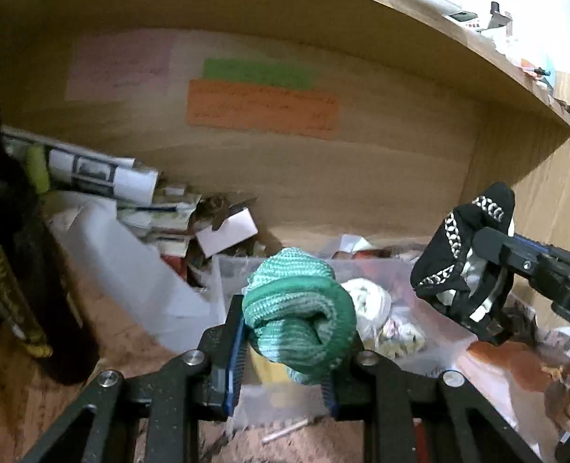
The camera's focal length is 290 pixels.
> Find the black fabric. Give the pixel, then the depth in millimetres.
(x=455, y=256), 149 mm
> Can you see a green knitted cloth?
Yes
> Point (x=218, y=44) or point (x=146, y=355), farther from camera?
Point (x=218, y=44)
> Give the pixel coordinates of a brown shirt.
I can't tell, because I don't see any brown shirt.
